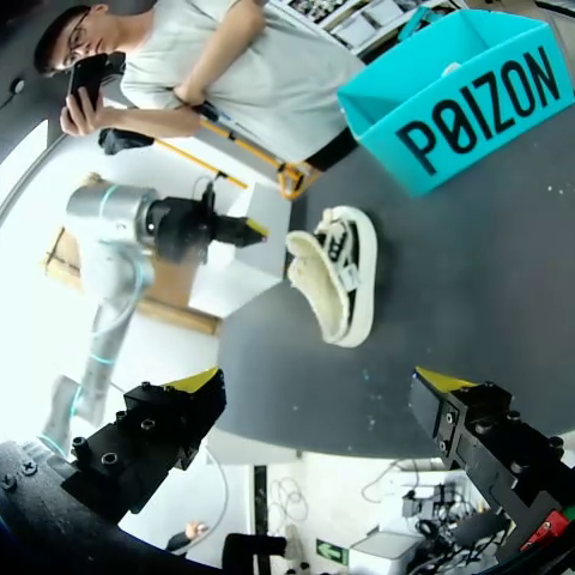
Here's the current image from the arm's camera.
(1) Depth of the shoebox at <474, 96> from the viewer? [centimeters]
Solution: 22.1
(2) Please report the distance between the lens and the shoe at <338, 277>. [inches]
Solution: 14.4
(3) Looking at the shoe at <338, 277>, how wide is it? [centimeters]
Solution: 14.4
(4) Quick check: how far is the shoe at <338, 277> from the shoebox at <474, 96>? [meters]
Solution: 0.338
